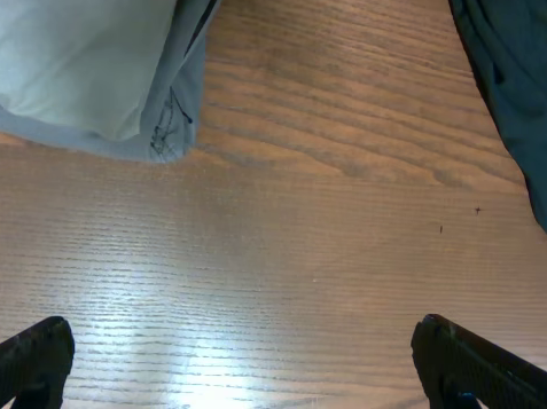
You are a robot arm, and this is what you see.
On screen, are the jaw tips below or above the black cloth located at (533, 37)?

In the picture, the jaw tips are below the black cloth located at (533, 37).

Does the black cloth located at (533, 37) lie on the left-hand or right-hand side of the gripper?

The answer is right.

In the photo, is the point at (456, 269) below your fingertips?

No.

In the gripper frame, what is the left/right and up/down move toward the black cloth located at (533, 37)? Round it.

Move the gripper 0.24 meters right and 0.06 meters up.

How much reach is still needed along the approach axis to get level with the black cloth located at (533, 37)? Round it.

Roughly 0.27 meters ahead of the tips.

